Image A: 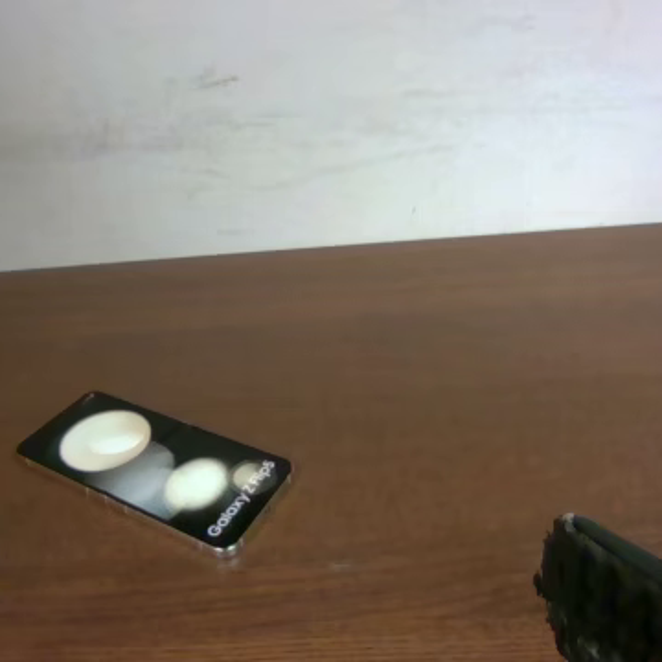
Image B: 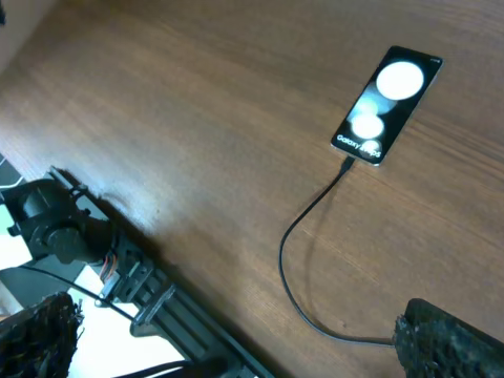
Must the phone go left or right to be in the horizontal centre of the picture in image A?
right
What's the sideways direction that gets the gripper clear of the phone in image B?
left
